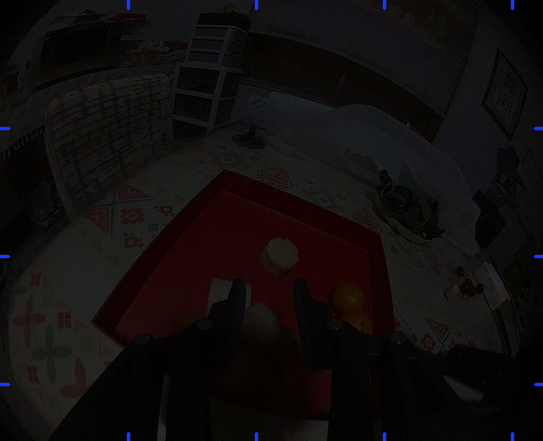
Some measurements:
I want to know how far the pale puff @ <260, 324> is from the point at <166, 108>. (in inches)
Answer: 24.7
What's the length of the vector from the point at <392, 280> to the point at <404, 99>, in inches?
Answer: 59.3
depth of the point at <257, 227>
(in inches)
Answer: 9.8
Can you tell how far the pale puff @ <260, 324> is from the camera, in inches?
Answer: 5.0
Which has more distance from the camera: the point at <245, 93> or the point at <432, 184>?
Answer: point at <245, 93>
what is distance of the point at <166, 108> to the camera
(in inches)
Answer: 19.1
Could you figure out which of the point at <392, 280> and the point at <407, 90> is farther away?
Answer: point at <407, 90>
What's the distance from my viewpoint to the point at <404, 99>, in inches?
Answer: 41.2
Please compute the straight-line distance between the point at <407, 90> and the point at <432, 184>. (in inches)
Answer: 39.4
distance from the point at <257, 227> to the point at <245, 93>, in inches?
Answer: 57.2
